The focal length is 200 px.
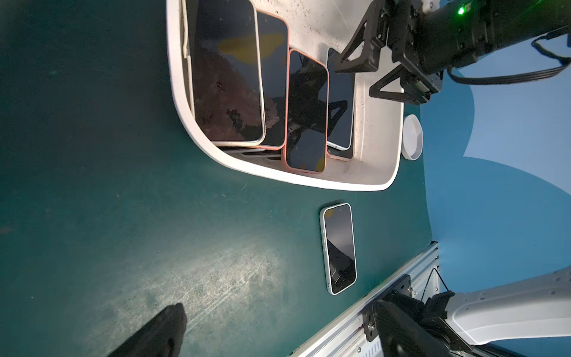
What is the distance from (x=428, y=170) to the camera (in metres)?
0.599

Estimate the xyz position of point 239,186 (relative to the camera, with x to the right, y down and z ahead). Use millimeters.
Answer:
(-55, -7, 262)

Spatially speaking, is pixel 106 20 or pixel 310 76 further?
pixel 310 76

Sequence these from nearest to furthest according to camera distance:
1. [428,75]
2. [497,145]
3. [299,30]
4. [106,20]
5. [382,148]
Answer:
1. [106,20]
2. [428,75]
3. [299,30]
4. [382,148]
5. [497,145]

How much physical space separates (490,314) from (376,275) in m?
0.179

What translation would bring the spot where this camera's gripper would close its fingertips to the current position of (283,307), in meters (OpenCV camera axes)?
(0.003, 0.111, 0.207)

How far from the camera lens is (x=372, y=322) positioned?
41.9 centimetres

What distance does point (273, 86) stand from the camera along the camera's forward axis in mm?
235

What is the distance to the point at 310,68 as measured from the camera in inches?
10.88

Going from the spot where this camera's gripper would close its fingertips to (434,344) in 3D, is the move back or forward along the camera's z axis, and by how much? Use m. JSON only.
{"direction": "back", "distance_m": 0.029}

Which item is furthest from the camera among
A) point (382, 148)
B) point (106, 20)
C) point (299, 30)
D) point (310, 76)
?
point (382, 148)

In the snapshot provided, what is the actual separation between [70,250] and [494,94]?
2.642 feet

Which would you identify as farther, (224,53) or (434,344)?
(224,53)

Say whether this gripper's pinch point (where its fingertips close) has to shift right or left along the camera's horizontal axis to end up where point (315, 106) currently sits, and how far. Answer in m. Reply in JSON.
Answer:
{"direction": "right", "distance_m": 0.048}

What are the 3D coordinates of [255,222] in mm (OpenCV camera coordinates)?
(-37, 38, 274)

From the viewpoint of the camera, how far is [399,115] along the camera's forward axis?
1.133 feet

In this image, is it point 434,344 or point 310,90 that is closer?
point 434,344

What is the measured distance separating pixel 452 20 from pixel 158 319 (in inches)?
12.32

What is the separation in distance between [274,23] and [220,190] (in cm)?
19.6

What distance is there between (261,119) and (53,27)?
18.6 cm

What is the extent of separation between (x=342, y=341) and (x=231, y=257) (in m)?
0.287

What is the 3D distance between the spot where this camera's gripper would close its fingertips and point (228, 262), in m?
0.175

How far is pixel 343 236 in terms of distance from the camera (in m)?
0.369

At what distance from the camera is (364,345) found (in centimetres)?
41.8

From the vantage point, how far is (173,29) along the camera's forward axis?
14.7 centimetres

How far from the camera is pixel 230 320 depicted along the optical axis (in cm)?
25.6

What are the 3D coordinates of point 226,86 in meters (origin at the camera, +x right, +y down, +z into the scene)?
(-0.057, -0.103, 0.207)
